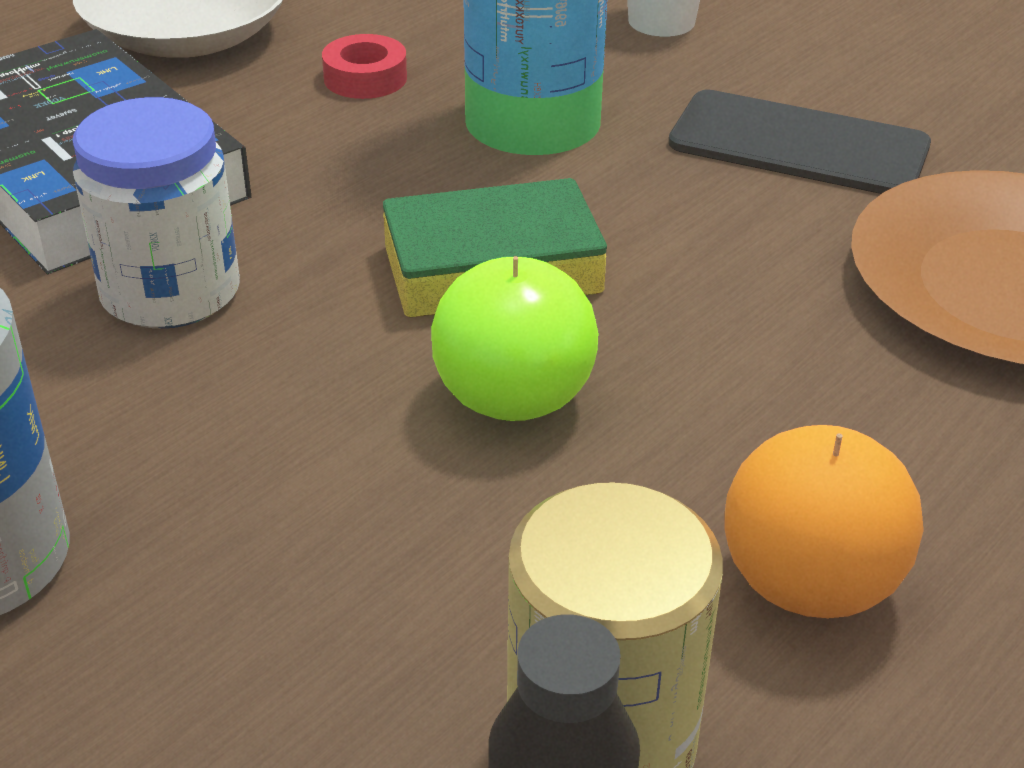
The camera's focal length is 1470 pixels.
[INFO] the sponge at pixel (489, 231) z distance from camera (inches): 31.4
[INFO] lens-to-can at pixel (631, 590) distance (inches): 19.4
[INFO] depth difference (the phone at pixel (800, 141) farther than the spot at pixel (795, 467)) (inches): 12.9
[INFO] the spot at pixel (156, 203) camera depth (inches): 28.6
[INFO] Distance (the phone at pixel (800, 141), the sponge at pixel (489, 231)) (inches): 9.4
